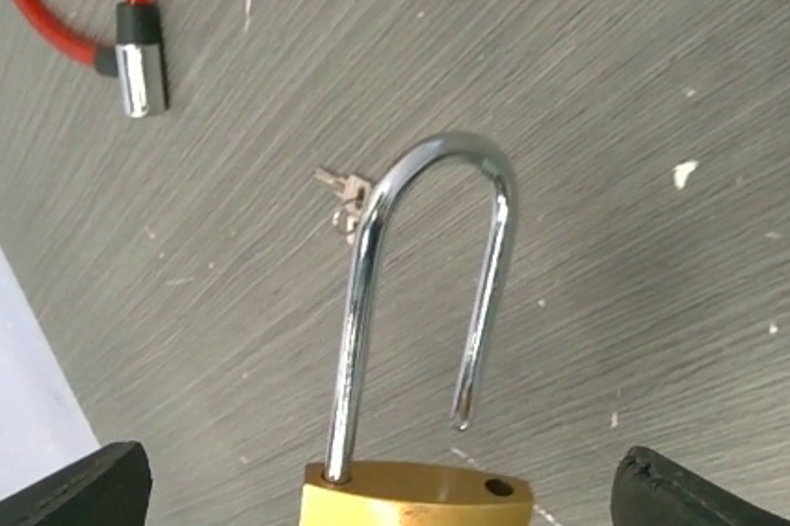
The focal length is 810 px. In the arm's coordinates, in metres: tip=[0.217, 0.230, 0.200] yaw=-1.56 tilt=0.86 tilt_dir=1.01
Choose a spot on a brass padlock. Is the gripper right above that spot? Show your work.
Brass padlock: pixel (391, 512)
Spot straight below the gripper: (768, 247)
Gap right in the picture ≈ -0.017 m
Gap up in the picture ≈ -0.032 m
Picture right, in the arm's axes = (cos(yaw), sin(yaw)) = (cos(-1.56), sin(-1.56)) = (0.011, -1.000)
Picture up, in the arm's axes = (-sin(yaw), cos(yaw)) = (1.000, 0.011)
Move = gap right × picture right + gap up × picture up = -0.017 × (0.011, -1.000) + (-0.032) × (1.000, 0.011) = (-0.032, 0.017) m
Goal = tip + move = (0.217, 0.230) + (-0.032, 0.017) = (0.185, 0.247) m
Distance to move = √((-0.032)² + 0.017²) = 0.036 m
Lined up (within 0.02 m)? 0.036 ≥ 0.02, so no
